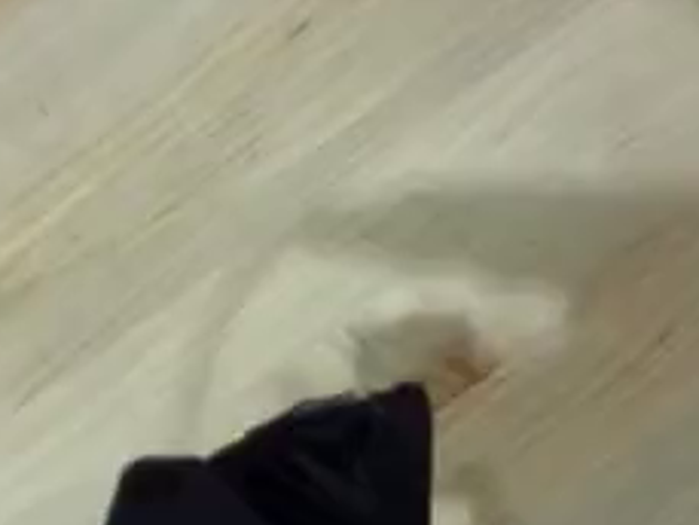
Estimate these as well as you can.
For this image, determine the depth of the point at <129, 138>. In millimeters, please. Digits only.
429

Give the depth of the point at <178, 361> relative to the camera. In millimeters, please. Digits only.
421

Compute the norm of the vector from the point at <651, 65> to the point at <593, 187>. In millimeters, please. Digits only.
49

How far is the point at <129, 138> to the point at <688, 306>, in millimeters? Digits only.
217

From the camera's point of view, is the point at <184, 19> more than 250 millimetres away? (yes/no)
Yes

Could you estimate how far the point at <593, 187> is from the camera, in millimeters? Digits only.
403

